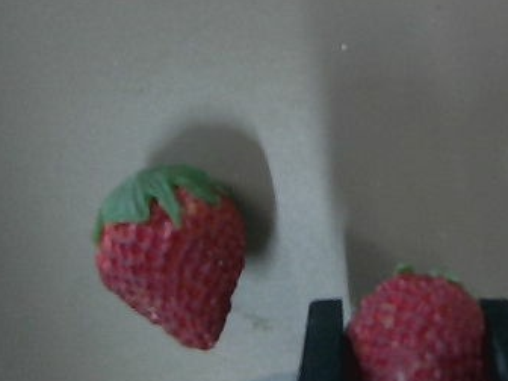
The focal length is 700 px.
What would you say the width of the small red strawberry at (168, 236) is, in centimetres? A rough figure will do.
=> 3 cm
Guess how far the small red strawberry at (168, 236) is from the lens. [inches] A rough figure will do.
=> 6 in
